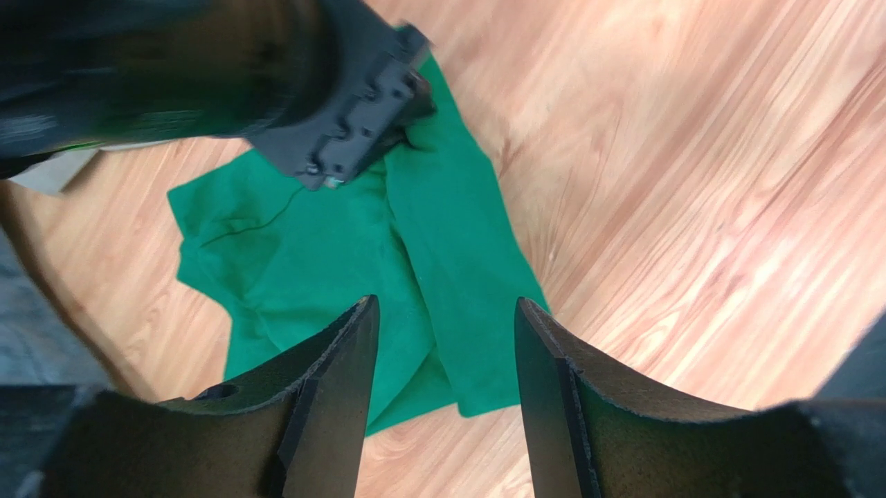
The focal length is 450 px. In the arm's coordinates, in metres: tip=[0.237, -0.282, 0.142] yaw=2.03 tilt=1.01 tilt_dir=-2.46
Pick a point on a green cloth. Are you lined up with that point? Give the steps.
Green cloth: pixel (401, 237)
Going straight down, the gripper lands at: (520, 305)
Gap right in the image ≈ -0.073 m
Gap up in the image ≈ 0.042 m
Image right, in the arm's axes = (cos(yaw), sin(yaw)) = (cos(2.03), sin(2.03)) = (-0.443, 0.896)
Image up, in the arm's axes = (-sin(yaw), cos(yaw)) = (-0.896, -0.443)
Move = gap right × image right + gap up × image up = -0.073 × (-0.443, 0.896) + 0.042 × (-0.896, -0.443) = (-0.005, -0.084) m
Target = tip + move = (0.237, -0.282) + (-0.005, -0.084) = (0.232, -0.366) m
Length of the move = √((-0.005)² + (-0.084)²) = 0.084 m
Lined up (within 0.02 m)? 0.084 ≥ 0.02, so no
